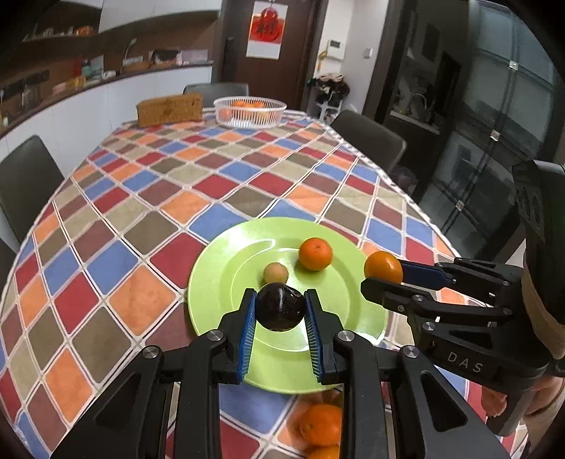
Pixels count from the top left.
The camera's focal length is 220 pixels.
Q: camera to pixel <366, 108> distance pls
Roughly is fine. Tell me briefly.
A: It's about 1.48 metres away.
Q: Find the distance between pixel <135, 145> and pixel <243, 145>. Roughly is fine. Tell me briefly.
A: 0.33 metres or so.
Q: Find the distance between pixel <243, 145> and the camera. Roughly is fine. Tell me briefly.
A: Roughly 0.53 metres.
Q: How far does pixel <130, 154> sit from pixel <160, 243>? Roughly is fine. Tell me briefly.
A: roughly 0.38 metres
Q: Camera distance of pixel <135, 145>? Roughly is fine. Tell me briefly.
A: Around 0.49 metres.
